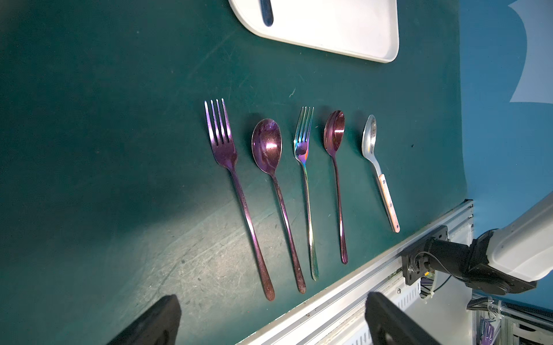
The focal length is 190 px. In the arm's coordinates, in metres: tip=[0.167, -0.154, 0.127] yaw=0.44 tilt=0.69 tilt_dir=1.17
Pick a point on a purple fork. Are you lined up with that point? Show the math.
Purple fork: pixel (223, 149)
Where the gripper would land if lowered vertically: (213, 231)
Offset right in the image ≈ 0.010 m
Offset up in the image ≈ 0.077 m
Image right, in the arm's axes = (cos(yaw), sin(yaw)) = (cos(0.44), sin(0.44)) = (0.905, 0.426)
Image up, in the arm's axes = (-sin(yaw), cos(yaw)) = (-0.426, 0.905)
Move = offset right · image right + offset up · image up = 0.010 · (0.905, 0.426) + 0.077 · (-0.426, 0.905) = (-0.024, 0.074) m
New position = tip + move = (0.167, -0.154) + (-0.024, 0.074) = (0.143, -0.080) m
Length of the move = √((-0.024)² + 0.074²) = 0.078 m
Lined up (within 0.02 m)? 0.078 ≥ 0.02, so no
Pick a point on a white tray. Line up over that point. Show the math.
White tray: pixel (352, 28)
Where the gripper would land if lowered vertically: (213, 231)
Offset right in the image ≈ 0.201 m
Offset up in the image ≈ 0.253 m
Image right, in the arm's axes = (cos(yaw), sin(yaw)) = (cos(0.44), sin(0.44)) = (0.905, 0.426)
Image up, in the arm's axes = (-sin(yaw), cos(yaw)) = (-0.426, 0.905)
Move = offset right · image right + offset up · image up = 0.201 · (0.905, 0.426) + 0.253 · (-0.426, 0.905) = (0.074, 0.315) m
New position = tip + move = (0.167, -0.154) + (0.074, 0.315) = (0.241, 0.161) m
Length of the move = √(0.074² + 0.315²) = 0.324 m
Lined up before moving (within 0.02 m)? 0.324 ≥ 0.02, so no
